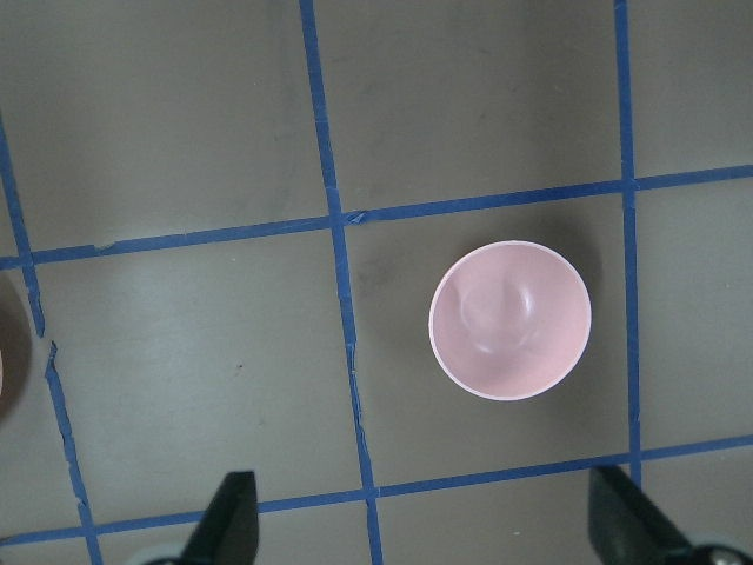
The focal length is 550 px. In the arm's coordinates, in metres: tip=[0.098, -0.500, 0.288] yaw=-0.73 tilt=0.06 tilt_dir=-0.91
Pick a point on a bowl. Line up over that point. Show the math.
Bowl: at (508, 321)
Spot straight below the gripper: (376, 315)
Error right in the picture: about 0.109 m
Error up in the picture: about -0.007 m
Picture right, in the arm's axes = (cos(yaw), sin(yaw)) = (cos(-0.73), sin(-0.73)) = (0.745, -0.667)
Picture up, in the arm's axes = (-sin(yaw), cos(yaw)) = (0.667, 0.745)
Move = error right * picture right + error up * picture up = 0.109 * (0.745, -0.667) + (-0.007) * (0.667, 0.745) = (0.077, -0.078) m
New position = tip + move = (0.098, -0.500) + (0.077, -0.078) = (0.175, -0.578) m
Distance to move = sqrt(0.077^2 + (-0.078)^2) = 0.110 m
Lined up before the move (within 0.02 m)? 0.110 >= 0.02, so no
